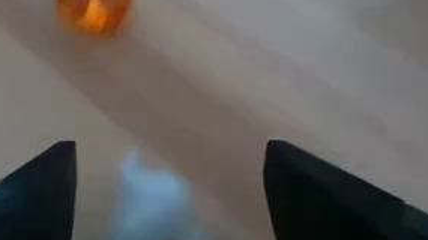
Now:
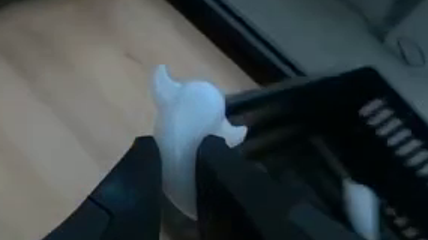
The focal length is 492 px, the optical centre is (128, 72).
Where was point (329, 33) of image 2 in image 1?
out of view
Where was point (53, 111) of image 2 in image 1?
out of view
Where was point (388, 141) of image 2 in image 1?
out of view
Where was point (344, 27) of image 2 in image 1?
out of view
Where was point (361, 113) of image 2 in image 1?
out of view
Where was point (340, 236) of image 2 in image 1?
on the gripper
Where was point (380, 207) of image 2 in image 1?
out of view
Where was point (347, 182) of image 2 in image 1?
out of view
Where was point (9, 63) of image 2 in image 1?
out of view
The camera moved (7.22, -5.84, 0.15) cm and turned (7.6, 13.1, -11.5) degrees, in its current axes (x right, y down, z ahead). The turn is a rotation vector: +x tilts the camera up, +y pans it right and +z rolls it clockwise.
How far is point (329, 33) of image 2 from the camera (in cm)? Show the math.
Match in image 1: out of view, so can't triangulate
Estimated depth ≈ 220.8 cm
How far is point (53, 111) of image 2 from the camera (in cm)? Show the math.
Match in image 1: out of view, so can't triangulate
Estimated depth ≈ 23.0 cm
